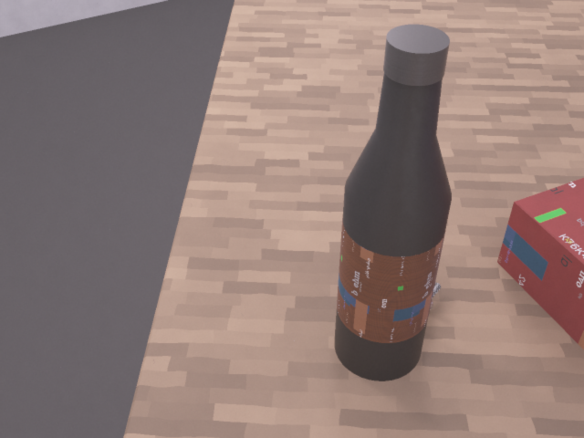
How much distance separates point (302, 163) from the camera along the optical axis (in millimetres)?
643

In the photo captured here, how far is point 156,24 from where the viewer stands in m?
2.73

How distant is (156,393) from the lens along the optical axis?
1.494ft

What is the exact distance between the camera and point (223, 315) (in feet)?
1.66

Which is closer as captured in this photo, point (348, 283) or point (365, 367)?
point (348, 283)

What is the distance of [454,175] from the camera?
0.63 metres

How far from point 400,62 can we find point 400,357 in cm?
20.3

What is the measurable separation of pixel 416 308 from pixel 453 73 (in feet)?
1.37

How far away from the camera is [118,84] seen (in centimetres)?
238.8

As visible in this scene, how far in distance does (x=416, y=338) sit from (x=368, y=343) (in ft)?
0.10

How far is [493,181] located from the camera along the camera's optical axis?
2.048 feet

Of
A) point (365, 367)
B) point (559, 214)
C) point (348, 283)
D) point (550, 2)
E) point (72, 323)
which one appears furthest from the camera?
point (72, 323)

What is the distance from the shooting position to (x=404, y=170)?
36.1cm

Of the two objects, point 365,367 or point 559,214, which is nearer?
point 365,367

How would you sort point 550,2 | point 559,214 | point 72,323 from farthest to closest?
1. point 72,323
2. point 550,2
3. point 559,214

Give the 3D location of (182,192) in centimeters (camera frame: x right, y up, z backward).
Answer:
(-30.7, 7.5, -195.3)

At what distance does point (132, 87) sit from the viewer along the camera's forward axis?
2.38m

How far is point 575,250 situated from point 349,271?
163 mm

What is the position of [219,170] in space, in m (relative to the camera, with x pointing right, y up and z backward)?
(-0.066, 0.044, -0.635)

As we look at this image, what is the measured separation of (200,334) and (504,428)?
0.21 metres

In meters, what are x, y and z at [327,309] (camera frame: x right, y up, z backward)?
(0.026, -0.066, -0.510)

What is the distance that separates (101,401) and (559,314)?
3.779 ft

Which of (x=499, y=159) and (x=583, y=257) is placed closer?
(x=583, y=257)
